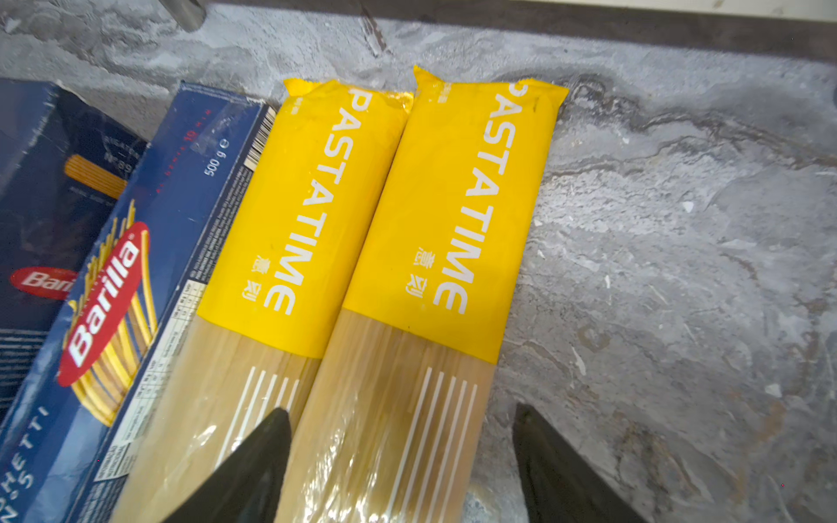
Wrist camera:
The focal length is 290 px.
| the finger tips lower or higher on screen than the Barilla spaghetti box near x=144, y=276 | Lower. |
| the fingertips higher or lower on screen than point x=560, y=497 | Higher. |
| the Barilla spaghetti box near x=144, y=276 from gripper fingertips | 15.7cm. |
